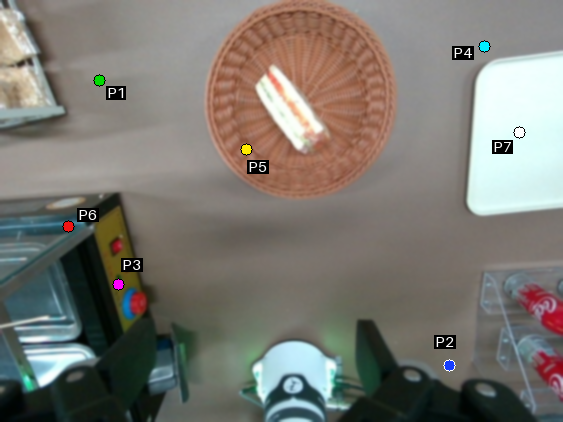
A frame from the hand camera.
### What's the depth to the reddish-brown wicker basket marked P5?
587 mm.

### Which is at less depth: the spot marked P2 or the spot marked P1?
The spot marked P1.

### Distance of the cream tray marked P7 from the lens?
581 mm.

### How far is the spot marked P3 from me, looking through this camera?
616 mm.

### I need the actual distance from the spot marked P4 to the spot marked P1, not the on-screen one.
630 mm.

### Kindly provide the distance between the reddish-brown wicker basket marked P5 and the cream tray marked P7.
469 mm.

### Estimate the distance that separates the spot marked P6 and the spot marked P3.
143 mm.

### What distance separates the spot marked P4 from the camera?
538 mm.

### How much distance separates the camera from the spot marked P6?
531 mm.

